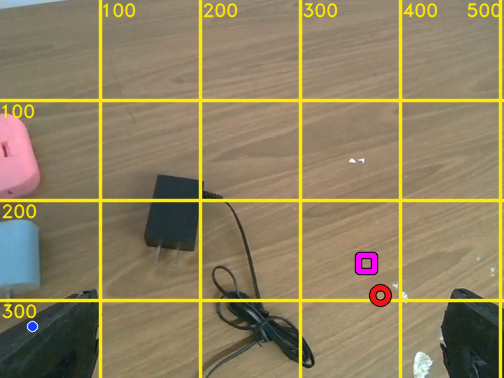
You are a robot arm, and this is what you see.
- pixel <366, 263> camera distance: 12in
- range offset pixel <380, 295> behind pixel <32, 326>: 8in
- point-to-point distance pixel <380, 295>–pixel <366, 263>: 1in
